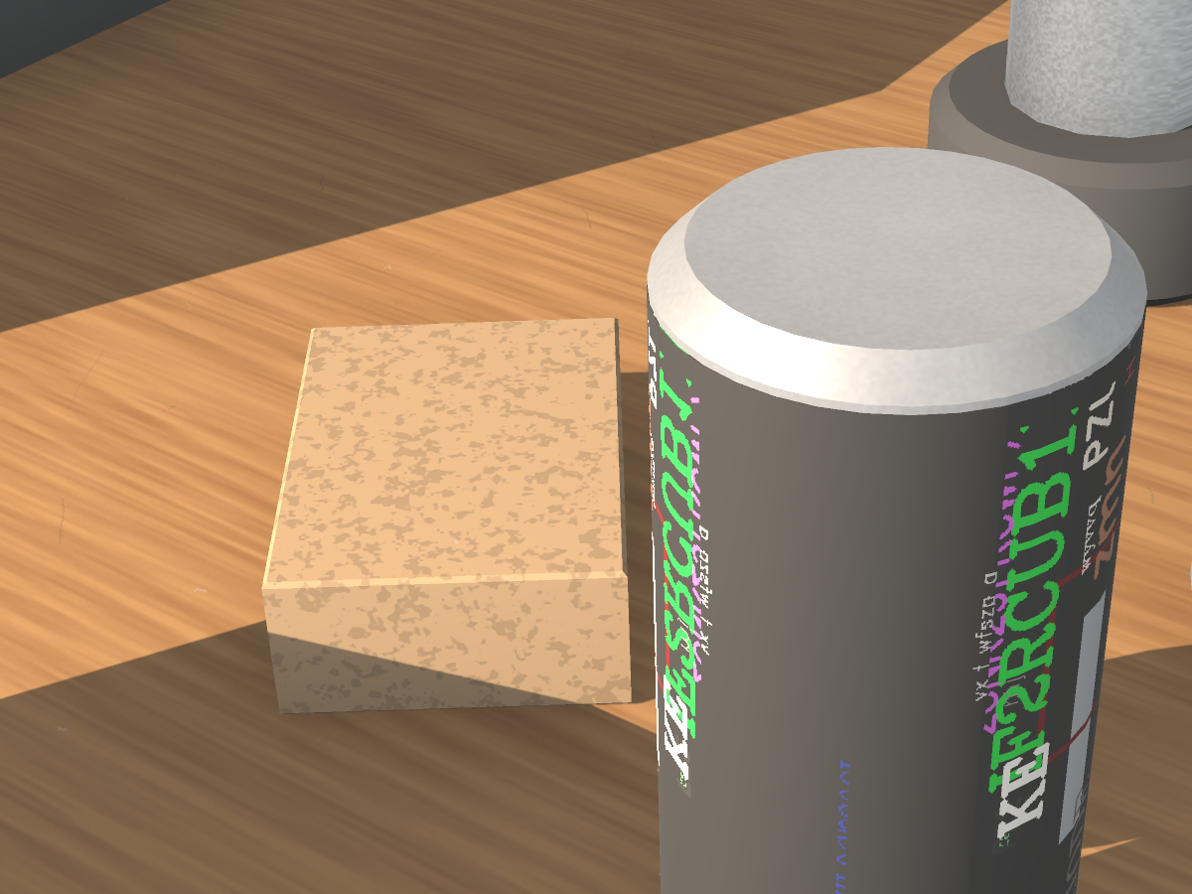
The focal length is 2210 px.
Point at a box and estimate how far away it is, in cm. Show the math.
Position in the image: (453, 521)
Edge pixels: (274, 521), (623, 510)
Apparent span = sqrt((623 - 274)^2 + (521 - 510)^2) = 349 px
True span: about 6.0 cm
Distance from the camera = focal length * true span / apparent span = 2210 * 6.0 / 349 = 38.0 cm
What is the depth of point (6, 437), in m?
0.46
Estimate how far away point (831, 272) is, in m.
0.23
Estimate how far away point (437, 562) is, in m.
0.37
